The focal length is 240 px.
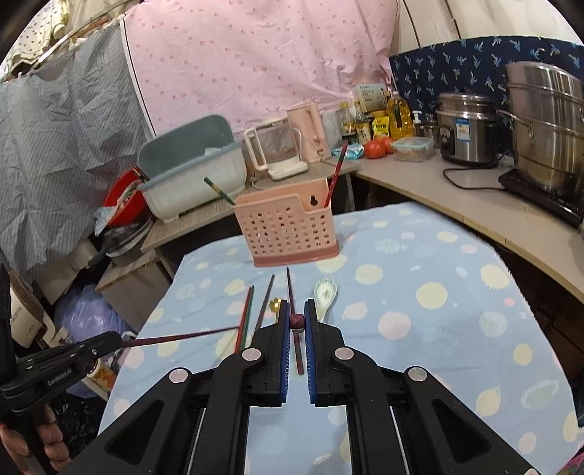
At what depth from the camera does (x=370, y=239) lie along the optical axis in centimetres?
48.7

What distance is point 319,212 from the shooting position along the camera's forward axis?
1.412ft

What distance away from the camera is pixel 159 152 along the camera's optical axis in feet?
2.73

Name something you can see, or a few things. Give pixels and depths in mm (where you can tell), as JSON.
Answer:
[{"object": "steel steamer pot", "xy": [544, 123]}, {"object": "pink kettle", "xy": [306, 135], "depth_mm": 886}, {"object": "grey dish tub", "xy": [190, 173], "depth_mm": 726}, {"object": "rice cooker", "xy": [464, 131], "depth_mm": 566}, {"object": "blue dotted cloth", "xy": [430, 318], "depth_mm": 277}]

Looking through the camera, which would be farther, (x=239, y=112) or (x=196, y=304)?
(x=239, y=112)

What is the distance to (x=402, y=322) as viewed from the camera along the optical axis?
0.29 metres

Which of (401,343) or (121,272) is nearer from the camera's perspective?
(401,343)

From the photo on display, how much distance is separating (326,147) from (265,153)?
291mm

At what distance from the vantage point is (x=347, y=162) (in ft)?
2.72

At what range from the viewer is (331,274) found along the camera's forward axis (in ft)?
1.39

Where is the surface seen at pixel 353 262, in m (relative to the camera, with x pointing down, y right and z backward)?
(0.046, 0.117, -0.437)

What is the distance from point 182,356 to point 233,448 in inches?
14.74

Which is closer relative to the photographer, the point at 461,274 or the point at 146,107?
the point at 461,274

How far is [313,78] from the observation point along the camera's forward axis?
0.96 metres

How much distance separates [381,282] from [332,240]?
133mm

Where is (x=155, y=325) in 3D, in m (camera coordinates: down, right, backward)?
(0.180, -0.290, -0.414)

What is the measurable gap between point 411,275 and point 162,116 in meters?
1.07

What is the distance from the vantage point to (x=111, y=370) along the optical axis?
0.60 meters
